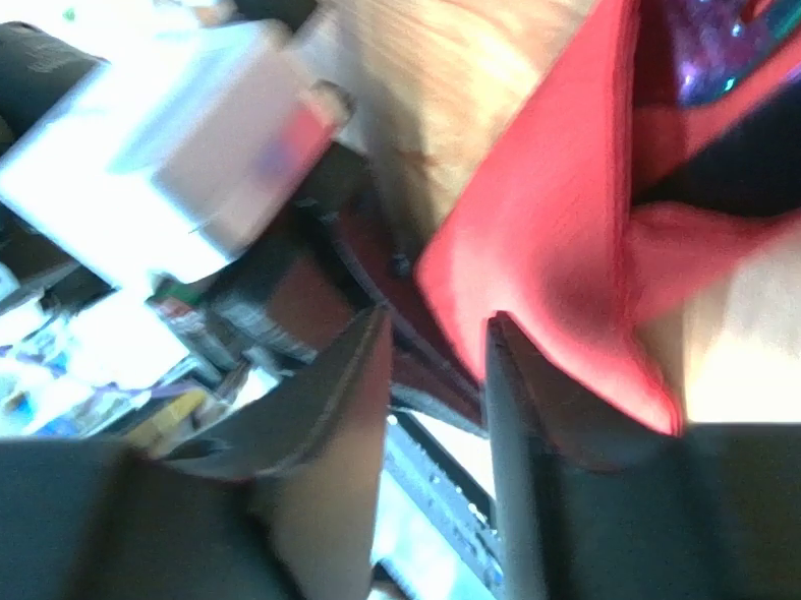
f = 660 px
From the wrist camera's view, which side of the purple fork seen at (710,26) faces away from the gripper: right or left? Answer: right
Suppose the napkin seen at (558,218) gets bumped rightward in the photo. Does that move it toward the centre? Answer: no
